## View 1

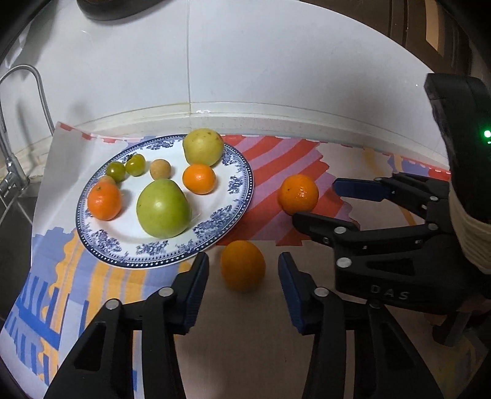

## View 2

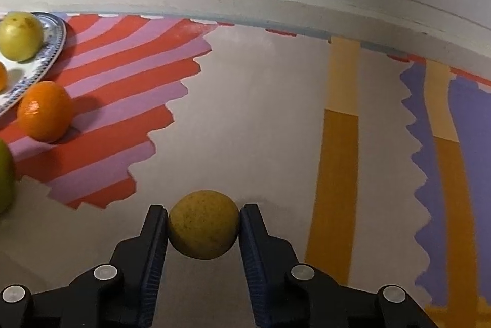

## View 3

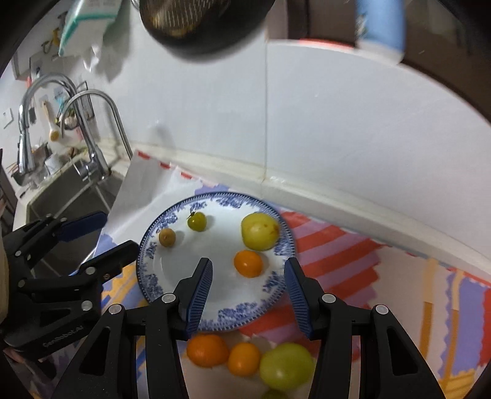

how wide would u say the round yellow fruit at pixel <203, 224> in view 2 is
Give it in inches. About 1.0in across.
